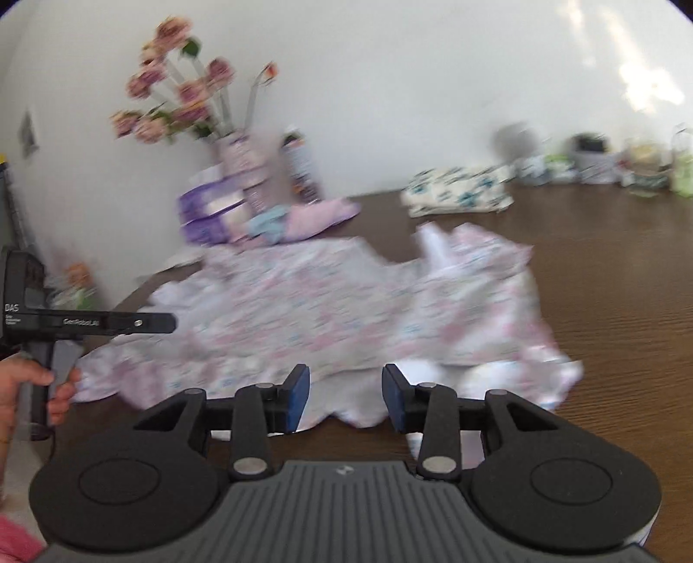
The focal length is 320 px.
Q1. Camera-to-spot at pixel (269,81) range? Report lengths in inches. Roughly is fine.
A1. 24

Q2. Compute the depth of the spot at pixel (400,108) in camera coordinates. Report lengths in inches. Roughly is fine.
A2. 26

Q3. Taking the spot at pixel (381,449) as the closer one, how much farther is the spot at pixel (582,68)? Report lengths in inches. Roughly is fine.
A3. 10

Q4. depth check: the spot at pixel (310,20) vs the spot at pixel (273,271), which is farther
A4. spot at pixel (310,20)

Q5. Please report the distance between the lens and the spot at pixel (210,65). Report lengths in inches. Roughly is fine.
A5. 21

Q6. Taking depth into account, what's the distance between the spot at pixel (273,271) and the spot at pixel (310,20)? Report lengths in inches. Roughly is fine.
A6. 25

